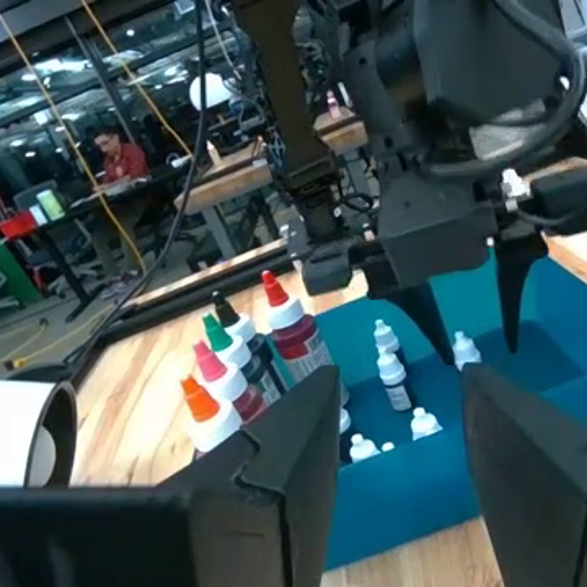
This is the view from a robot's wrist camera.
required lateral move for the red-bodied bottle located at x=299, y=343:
left
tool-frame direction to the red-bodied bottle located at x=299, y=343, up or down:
down
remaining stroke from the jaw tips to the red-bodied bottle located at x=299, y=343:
25.5 cm
